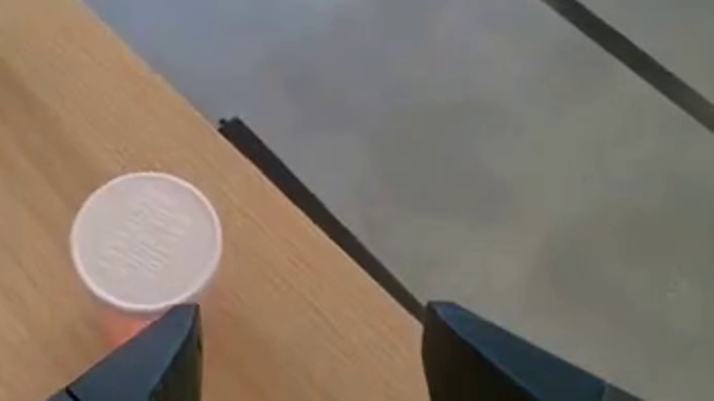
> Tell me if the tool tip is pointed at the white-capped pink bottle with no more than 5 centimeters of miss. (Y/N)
Y
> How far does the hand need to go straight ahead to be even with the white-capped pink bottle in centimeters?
about 1.1 centimeters
